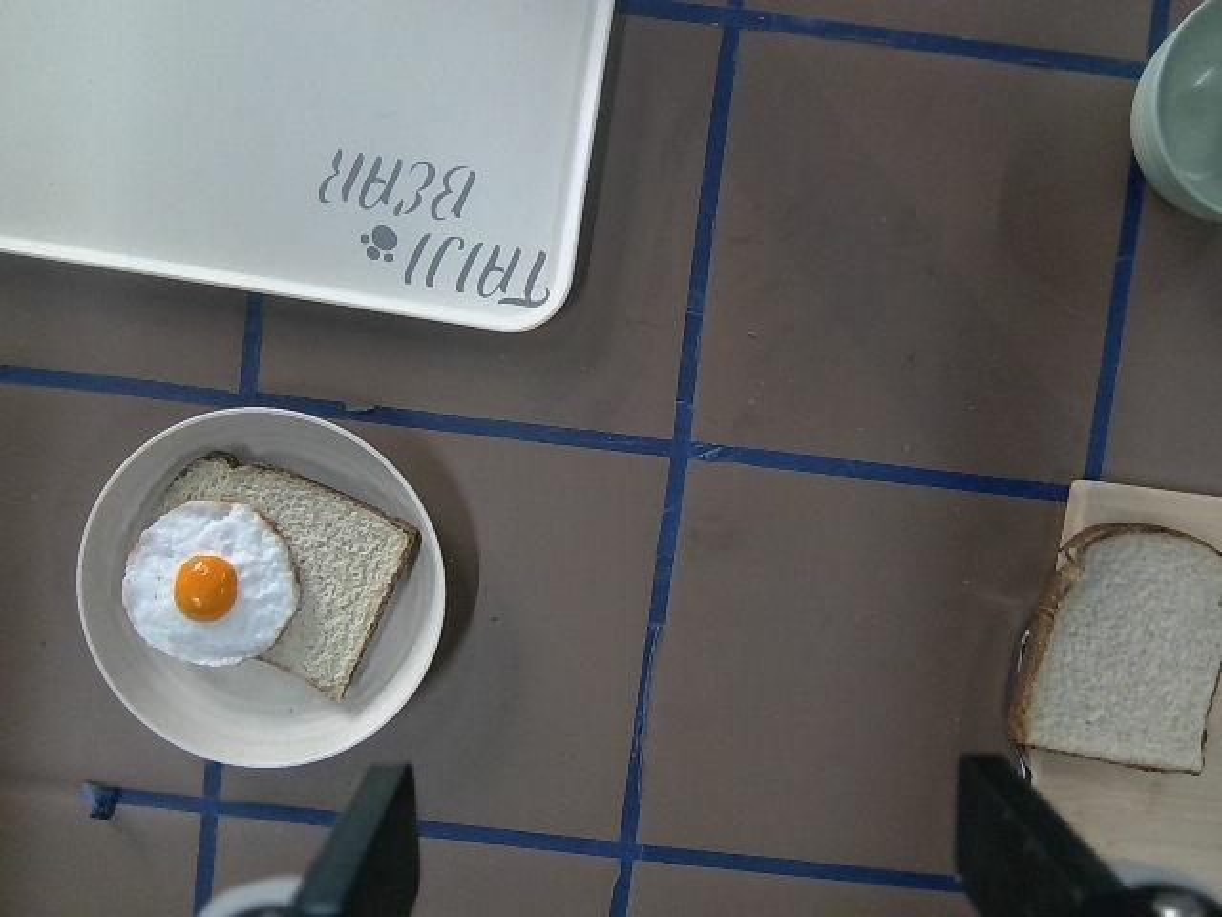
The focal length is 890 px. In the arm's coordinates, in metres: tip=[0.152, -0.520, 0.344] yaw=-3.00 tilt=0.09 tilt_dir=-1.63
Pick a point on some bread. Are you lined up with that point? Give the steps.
Bread: pixel (1117, 679)
Where the gripper would land: (627, 547)
Offset right in the image ≈ 0.275 m
Offset up in the image ≈ -0.081 m
Image right, in the arm's axes = (cos(yaw), sin(yaw)) = (cos(-3.00), sin(-3.00)) = (-0.990, -0.141)
Image up, in the arm's axes = (-sin(yaw), cos(yaw)) = (0.141, -0.990)
Move = offset right × image right + offset up × image up = 0.275 × (-0.990, -0.141) + (-0.081) × (0.141, -0.990) = (-0.284, 0.041) m
Target = tip + move = (0.152, -0.520) + (-0.284, 0.041) = (-0.132, -0.479) m
Distance to move = √((-0.284)² + 0.041²) = 0.287 m
Lined up (within 0.02 m)? 0.287 ≥ 0.02, so no
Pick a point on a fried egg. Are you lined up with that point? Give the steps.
Fried egg: pixel (210, 577)
Where the gripper would land: (627, 547)
Offset right in the image ≈ -0.225 m
Offset up in the image ≈ -0.006 m
Image right, in the arm's axes = (cos(yaw), sin(yaw)) = (cos(-3.00), sin(-3.00)) = (-0.990, -0.141)
Image up, in the arm's axes = (-sin(yaw), cos(yaw)) = (0.141, -0.990)
Move = offset right × image right + offset up × image up = -0.225 × (-0.990, -0.141) + (-0.006) × (0.141, -0.990) = (0.222, 0.038) m
Target = tip + move = (0.152, -0.520) + (0.222, 0.038) = (0.374, -0.482) m
Distance to move = √(0.222² + 0.038²) = 0.225 m
Lined up (within 0.02 m)? 0.225 ≥ 0.02, so no
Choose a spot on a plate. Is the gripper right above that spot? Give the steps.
Plate: pixel (249, 715)
Where the gripper would land: (627, 547)
Offset right in the image ≈ -0.220 m
Offset up in the image ≈ -0.091 m
Image right, in the arm's axes = (cos(yaw), sin(yaw)) = (cos(-3.00), sin(-3.00)) = (-0.990, -0.141)
Image up, in the arm's axes = (-sin(yaw), cos(yaw)) = (0.141, -0.990)
Move = offset right × image right + offset up × image up = -0.220 × (-0.990, -0.141) + (-0.091) × (0.141, -0.990) = (0.205, 0.121) m
Target = tip + move = (0.152, -0.520) + (0.205, 0.121) = (0.357, -0.399) m
Distance to move = √(0.205² + 0.121²) = 0.238 m
Lined up (within 0.02 m)? 0.238 ≥ 0.02, so no
